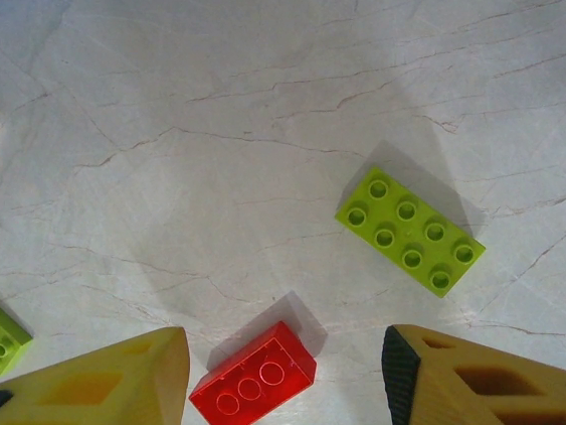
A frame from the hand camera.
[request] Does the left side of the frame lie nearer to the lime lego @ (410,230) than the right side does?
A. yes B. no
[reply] B.
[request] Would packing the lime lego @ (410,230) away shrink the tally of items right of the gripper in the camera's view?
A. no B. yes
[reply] B.
